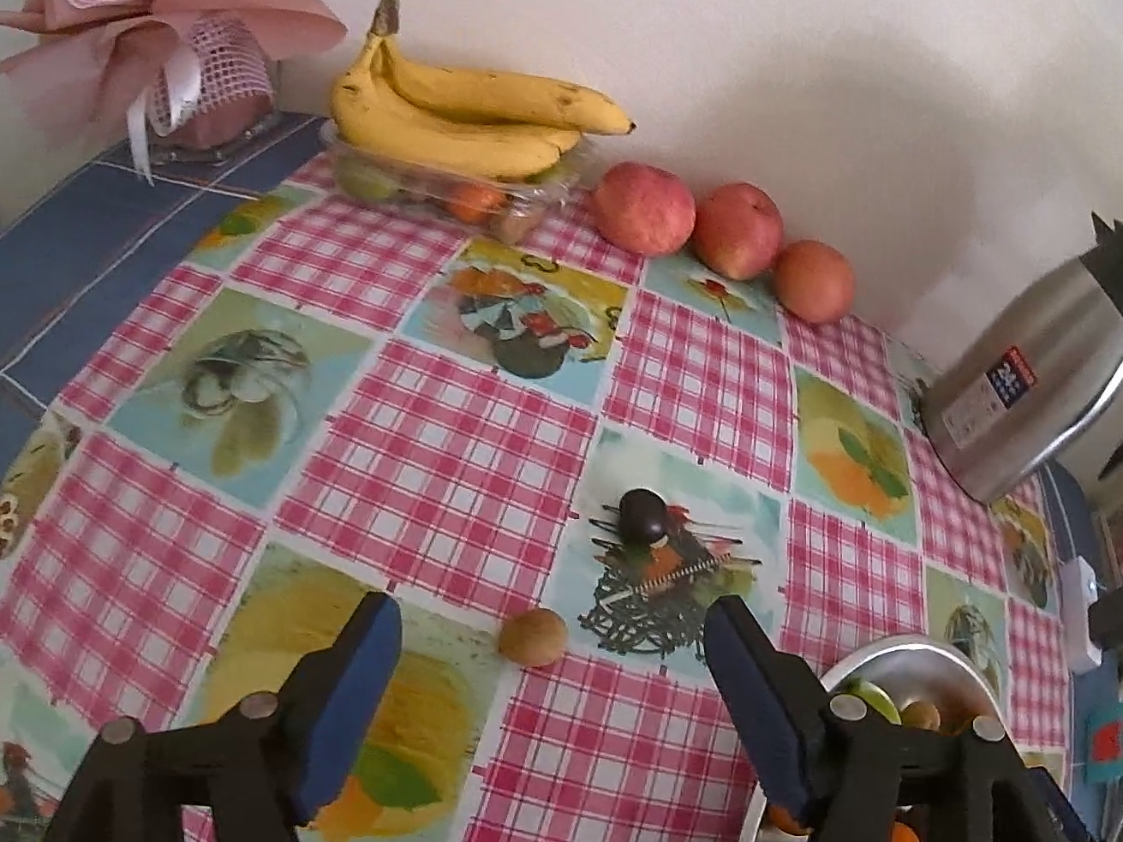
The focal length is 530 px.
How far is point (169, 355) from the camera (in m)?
0.237
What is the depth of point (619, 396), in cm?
29.5
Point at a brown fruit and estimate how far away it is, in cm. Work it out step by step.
Pixel: (535, 635)
Opposite edges: (498, 637), (566, 637)
Apparent size = 566 − 498 = 68 px
Real size ≈ 2.7 cm
Distance = focal length × real size ÷ apparent size = 530 × 2.7 ÷ 68 = 21.0 cm
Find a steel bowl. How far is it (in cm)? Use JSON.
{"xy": [916, 666], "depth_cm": 22.2}
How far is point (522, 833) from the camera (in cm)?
16.8
